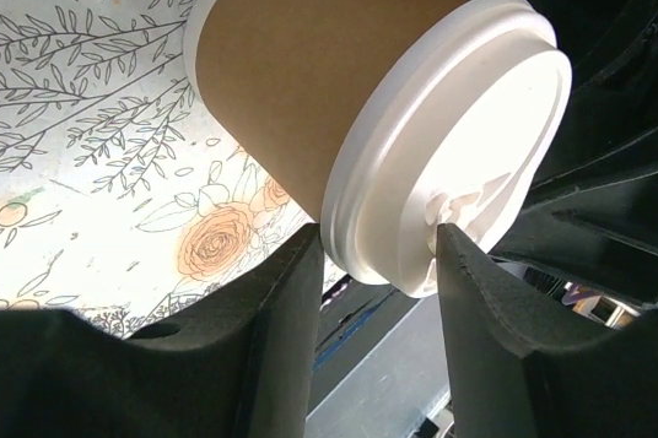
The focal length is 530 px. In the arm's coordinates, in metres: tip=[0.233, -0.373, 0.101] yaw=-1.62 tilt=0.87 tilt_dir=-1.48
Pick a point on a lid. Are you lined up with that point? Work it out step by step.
Lid: pixel (456, 142)
Going straight down, the gripper lands at: (199, 102)
Error right in the picture ≈ 0.008 m
Error up in the picture ≈ 0.035 m (measured in the arm's xy plane; from this camera angle, the point appears below the landing spot)
Picture right, in the arm's axes = (cos(yaw), sin(yaw)) = (cos(-1.62), sin(-1.62)) = (-0.049, -0.999)
Picture up, in the arm's axes = (-sin(yaw), cos(yaw)) = (0.999, -0.049)
Move = error right · picture right + error up · picture up = 0.008 · (-0.049, -0.999) + 0.035 · (0.999, -0.049) = (0.035, -0.010) m
New position = tip + move = (0.233, -0.373) + (0.035, -0.010) = (0.268, -0.383) m
Distance to move = √(0.035² + (-0.010)²) = 0.036 m
Lined up (within 0.02 m)? 0.036 ≥ 0.02, so no
